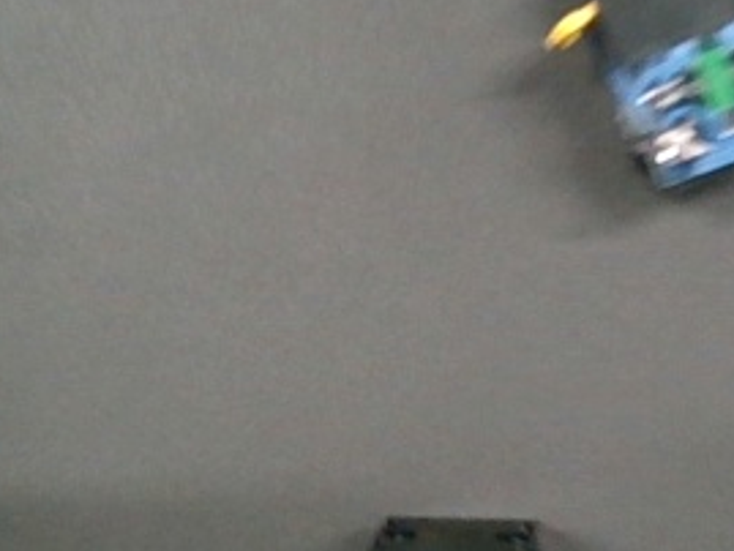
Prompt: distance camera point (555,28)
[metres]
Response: The depth is 0.21 m.

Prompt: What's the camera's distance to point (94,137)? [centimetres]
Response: Maybe 23 cm.

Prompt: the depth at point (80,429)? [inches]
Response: Roughly 9 in from the viewpoint.

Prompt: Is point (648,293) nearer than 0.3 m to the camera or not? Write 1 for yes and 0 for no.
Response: 1

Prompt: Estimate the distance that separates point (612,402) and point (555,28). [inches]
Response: Roughly 3 in.

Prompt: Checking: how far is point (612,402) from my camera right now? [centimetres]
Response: 22 cm or so.

